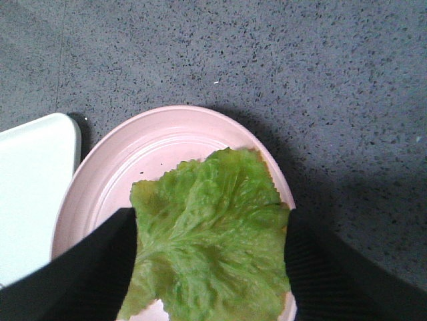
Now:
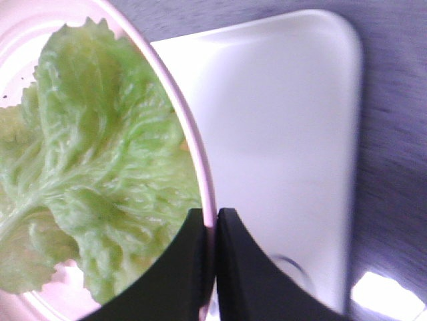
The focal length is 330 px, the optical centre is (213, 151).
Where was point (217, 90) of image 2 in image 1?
[3, 173]
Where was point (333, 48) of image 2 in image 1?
[64, 133]
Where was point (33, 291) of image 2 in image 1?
out of view
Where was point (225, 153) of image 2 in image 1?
[8, 219]
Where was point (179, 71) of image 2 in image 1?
out of view
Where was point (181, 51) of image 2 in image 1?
out of view
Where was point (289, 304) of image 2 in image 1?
on the gripper
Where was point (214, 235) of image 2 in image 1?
on the gripper
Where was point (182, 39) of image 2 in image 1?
out of view
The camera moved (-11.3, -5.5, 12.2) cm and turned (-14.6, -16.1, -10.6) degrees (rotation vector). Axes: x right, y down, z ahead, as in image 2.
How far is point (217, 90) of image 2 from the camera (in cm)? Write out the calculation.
Same point in image 1: (3, 173)
Lens distortion: small
Without the rotation = (3, 173) rotated by (14.6, 16.1, 10.6) degrees = (119, 63)
Shift in x = 119 - 217 = -98 px
Pixels from centre = 119 - 213 = -94 px
Depth = (focal length * move right - pixels from centre * move ahead) / shift = (330 * (-11.3) - (-94) * 12.2) / (-98) = (-3729 - (-1146.8)) / (-98) = -2582.2 / (-98) = 26.3 cm
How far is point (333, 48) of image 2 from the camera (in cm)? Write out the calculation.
Same point in image 1: (64, 133)
Lens distortion: small
Without the rotation = (64, 133) rotated by (14.6, 16.1, 10.6) degrees = (174, 32)
Shift in x = 174 - 333 = -159 px
Pixels from centre = 174 - 213 = -39 px
Depth = (focal length * move right - pixels from centre * move ahead) / shift = (330 * (-11.3) - (-39) * 12.2) / (-159) = (-3729 - (-475.8)) / (-159) = -3253.2 / (-159) = 20.5 cm
